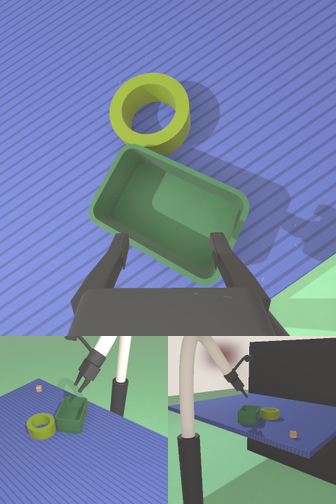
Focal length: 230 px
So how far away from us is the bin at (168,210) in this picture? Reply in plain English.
It's about 318 millimeters away.
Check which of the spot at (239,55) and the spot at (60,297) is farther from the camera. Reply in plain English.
Looks like the spot at (239,55).
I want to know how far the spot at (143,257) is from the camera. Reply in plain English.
Maybe 310 millimeters.
